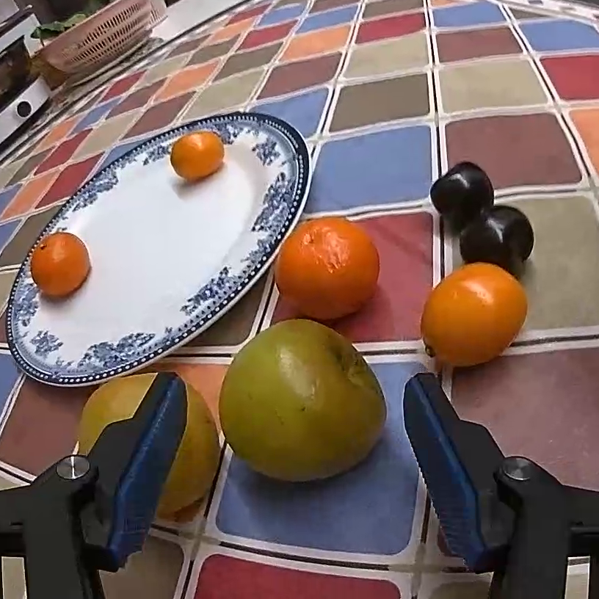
The orange near 329,262 stays where it is. Does the blue-and-white plate near 174,249 need to be moved left or right to reach it?
[a] left [b] right
b
In the camera's frame, what displacement brings the yellow-green fruit near 300,408 to where the blue-and-white plate near 174,249 is? Give left/right, up/down and forward/back.
[a] 6.8 centimeters to the left, 4.6 centimeters down and 13.4 centimeters forward [b] 6.8 centimeters to the left, 4.6 centimeters up and 13.4 centimeters forward [c] 6.8 centimeters to the right, 4.6 centimeters up and 13.4 centimeters forward [d] 6.8 centimeters to the right, 4.6 centimeters down and 13.4 centimeters forward
b
Is the yellow-green fruit near 300,408 too wide to fit between gripper fingers opened all the way to 2.5 centimeters?
[a] No [b] Yes
b
Does the orange near 329,262 have a width above 2.3 centimeters?
[a] Yes [b] No
a
In the displayed image, does the yellow-green fruit near 300,408 lie down or up relative to the orange near 329,262?
[a] down [b] up
a
To reach the orange near 329,262, which is stationary, would the blue-and-white plate near 174,249 move closer to the camera or farther from the camera?
[a] closer [b] farther
a
